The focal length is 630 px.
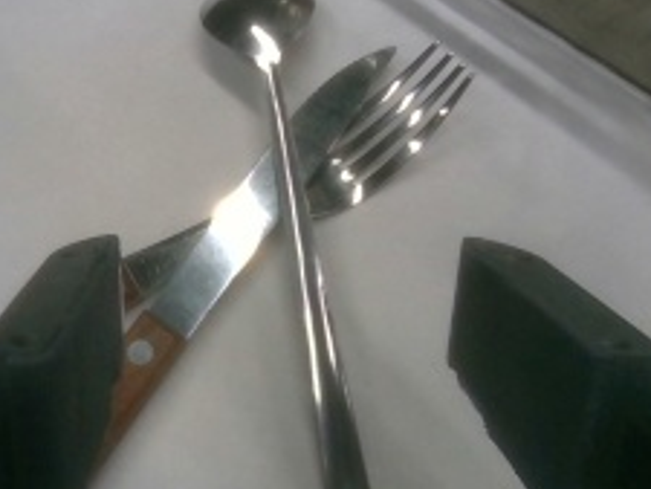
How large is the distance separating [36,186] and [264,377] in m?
0.091

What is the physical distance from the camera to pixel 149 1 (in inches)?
8.41

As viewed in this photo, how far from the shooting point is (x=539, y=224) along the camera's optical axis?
176mm

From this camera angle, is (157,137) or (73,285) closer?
(73,285)

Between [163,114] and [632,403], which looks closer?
[632,403]

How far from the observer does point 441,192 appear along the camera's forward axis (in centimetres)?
18.0

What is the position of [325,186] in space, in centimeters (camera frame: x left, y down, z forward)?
(0.1, -1.6, 17.6)

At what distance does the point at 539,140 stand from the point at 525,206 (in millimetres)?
23

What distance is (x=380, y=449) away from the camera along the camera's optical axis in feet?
0.489

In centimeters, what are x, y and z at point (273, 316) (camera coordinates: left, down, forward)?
(1.4, 1.9, 16.3)

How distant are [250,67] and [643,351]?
0.156 m

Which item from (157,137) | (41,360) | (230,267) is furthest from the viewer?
(157,137)

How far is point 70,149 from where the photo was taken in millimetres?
186

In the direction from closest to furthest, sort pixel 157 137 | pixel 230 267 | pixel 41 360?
1. pixel 41 360
2. pixel 230 267
3. pixel 157 137

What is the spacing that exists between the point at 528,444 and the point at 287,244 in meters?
0.095

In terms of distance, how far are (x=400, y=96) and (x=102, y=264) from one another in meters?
0.123

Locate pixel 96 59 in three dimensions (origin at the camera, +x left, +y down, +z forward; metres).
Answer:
(0.077, -0.062, 0.202)

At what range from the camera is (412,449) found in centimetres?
15.0

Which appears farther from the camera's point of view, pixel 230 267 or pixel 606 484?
pixel 230 267

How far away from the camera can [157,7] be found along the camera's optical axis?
212mm

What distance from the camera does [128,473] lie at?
14.5 centimetres

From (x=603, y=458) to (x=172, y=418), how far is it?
103mm

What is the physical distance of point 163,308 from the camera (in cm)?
15.4
